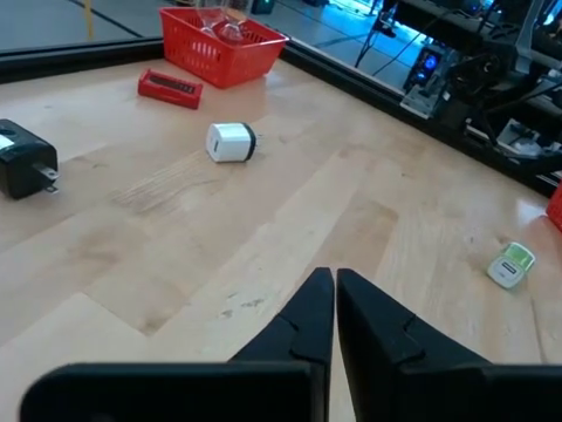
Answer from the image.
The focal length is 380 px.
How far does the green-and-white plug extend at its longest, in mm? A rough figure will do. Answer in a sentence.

I'd put the green-and-white plug at 42mm.

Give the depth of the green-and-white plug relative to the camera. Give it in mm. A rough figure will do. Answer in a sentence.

The green-and-white plug sits about 332mm away.

